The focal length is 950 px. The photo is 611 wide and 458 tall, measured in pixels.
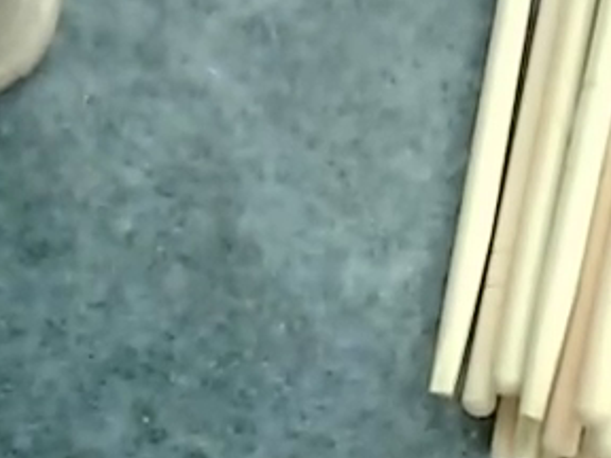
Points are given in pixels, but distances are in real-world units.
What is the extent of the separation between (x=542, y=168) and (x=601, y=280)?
0.81 inches

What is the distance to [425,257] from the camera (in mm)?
154

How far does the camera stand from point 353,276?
0.15 m

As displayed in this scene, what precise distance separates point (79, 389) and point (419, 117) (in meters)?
0.07

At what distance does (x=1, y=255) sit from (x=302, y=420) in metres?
0.05

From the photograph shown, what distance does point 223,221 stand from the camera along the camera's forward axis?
154mm

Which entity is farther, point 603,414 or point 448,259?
point 448,259

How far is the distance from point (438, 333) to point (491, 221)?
2.0cm

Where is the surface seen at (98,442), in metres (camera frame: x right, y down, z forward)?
(-0.031, 0.032, 0.145)

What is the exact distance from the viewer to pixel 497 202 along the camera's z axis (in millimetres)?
153

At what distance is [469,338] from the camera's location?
15.0 cm

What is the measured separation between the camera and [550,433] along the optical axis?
137mm

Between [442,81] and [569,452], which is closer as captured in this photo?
[569,452]

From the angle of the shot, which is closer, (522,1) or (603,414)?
(603,414)

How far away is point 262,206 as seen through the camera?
155mm

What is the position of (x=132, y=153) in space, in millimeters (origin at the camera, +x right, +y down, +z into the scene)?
(-27, -12, 156)

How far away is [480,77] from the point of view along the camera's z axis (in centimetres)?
16.2

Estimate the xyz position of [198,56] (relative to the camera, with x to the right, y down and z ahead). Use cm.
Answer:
(-1.7, -2.8, 16.1)

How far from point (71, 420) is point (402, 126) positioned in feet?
0.23

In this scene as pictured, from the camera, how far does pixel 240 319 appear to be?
5.91 inches

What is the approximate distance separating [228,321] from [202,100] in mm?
36
